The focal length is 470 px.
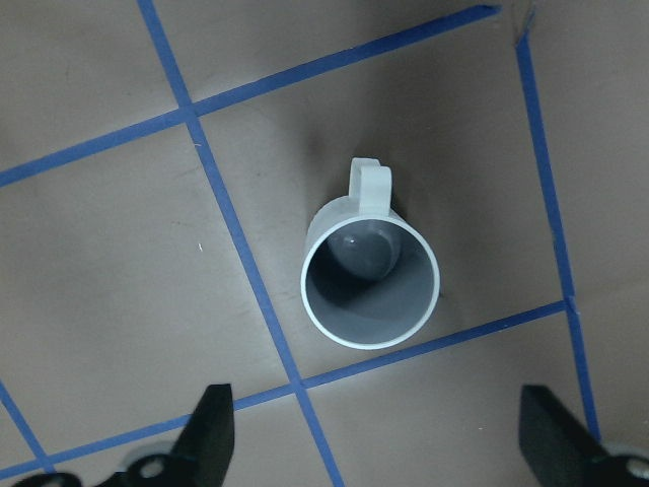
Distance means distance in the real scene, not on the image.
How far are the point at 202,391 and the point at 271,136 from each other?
0.230 m

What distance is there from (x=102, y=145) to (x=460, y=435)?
0.392 m

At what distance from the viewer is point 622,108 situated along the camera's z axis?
1.154ft

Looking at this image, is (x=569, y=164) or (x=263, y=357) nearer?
(x=569, y=164)

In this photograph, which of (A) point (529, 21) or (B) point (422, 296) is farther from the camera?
(A) point (529, 21)

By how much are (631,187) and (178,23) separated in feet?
1.179

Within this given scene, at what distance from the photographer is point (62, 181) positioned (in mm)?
355

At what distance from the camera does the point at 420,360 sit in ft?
1.357

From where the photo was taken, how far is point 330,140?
0.354 metres

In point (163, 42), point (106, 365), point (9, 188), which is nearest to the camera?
point (163, 42)

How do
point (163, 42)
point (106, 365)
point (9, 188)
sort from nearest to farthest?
point (163, 42)
point (9, 188)
point (106, 365)

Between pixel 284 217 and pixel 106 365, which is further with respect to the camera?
pixel 106 365

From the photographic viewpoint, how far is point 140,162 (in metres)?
0.353

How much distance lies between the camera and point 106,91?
337 mm

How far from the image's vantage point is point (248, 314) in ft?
1.298

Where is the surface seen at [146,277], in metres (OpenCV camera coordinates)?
(-0.151, 0.028, 0.382)

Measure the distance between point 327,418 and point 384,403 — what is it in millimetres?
54

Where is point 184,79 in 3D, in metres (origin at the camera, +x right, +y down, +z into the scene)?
(-0.106, -0.116, 0.336)

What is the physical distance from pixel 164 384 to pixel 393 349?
202 millimetres

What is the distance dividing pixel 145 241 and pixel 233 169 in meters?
0.092

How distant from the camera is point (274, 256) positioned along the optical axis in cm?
38.1

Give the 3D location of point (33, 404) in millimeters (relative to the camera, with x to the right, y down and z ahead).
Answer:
(-264, 142, 415)

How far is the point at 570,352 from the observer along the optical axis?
415 mm
